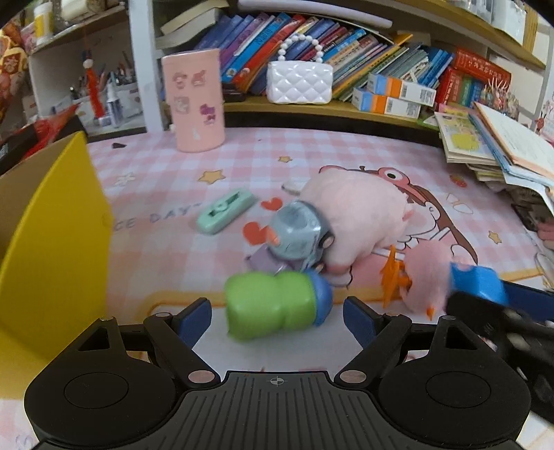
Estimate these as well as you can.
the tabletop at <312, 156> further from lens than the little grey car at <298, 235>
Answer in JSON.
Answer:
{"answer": true}
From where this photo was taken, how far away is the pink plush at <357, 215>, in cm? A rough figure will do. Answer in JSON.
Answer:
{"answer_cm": 20}
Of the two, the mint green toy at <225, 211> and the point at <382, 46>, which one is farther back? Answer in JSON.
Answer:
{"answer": "point at <382, 46>"}
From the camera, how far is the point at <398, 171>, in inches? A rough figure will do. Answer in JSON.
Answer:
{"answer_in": 15}
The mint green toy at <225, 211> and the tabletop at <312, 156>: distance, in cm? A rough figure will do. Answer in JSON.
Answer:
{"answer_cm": 19}
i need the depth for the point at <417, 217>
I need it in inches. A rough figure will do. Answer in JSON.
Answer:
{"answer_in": 12}
